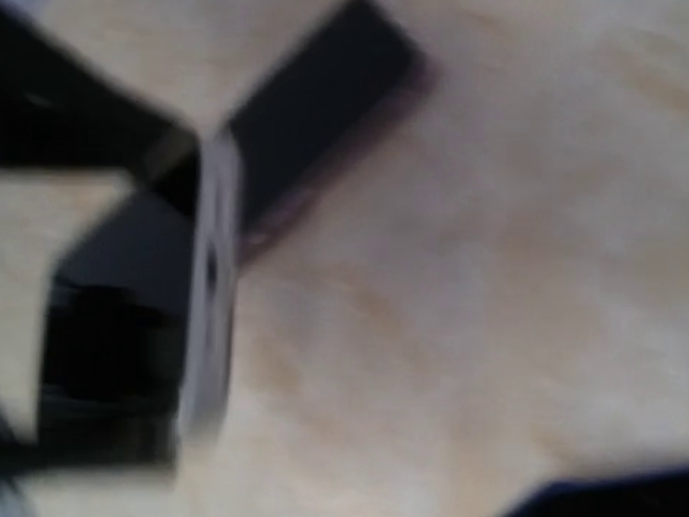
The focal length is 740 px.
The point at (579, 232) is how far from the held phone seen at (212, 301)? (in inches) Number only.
6.0

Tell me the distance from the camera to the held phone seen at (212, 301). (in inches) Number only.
6.3

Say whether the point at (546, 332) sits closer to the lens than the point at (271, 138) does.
Yes

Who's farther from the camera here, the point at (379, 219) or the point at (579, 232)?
point at (379, 219)

